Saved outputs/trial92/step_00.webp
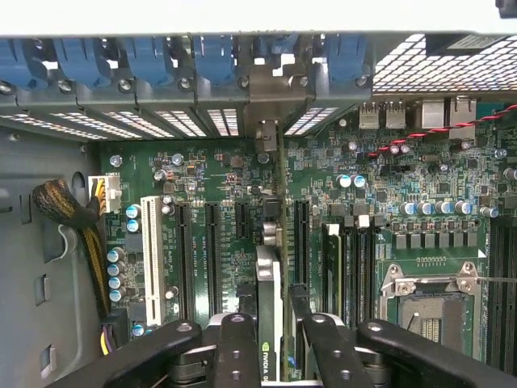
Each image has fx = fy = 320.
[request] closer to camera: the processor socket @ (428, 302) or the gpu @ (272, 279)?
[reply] gpu
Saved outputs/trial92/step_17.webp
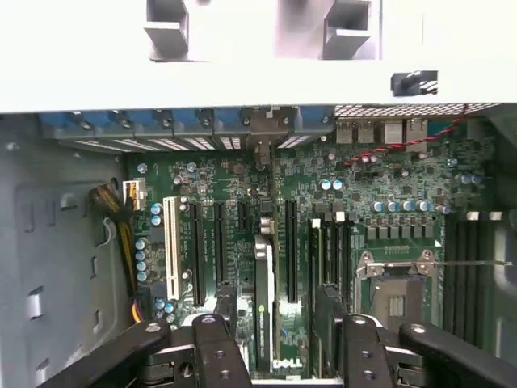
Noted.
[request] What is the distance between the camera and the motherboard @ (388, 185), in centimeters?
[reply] 28.0
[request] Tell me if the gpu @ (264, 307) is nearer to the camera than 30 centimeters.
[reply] yes
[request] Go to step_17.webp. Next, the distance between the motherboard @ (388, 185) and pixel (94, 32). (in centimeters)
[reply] 29.1
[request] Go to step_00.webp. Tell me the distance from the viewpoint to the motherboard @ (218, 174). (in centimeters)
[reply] 22.0
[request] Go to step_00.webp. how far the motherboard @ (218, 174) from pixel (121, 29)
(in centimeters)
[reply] 15.4
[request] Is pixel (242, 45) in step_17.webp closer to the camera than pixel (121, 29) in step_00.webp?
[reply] no
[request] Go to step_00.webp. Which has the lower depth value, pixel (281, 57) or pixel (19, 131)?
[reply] pixel (281, 57)
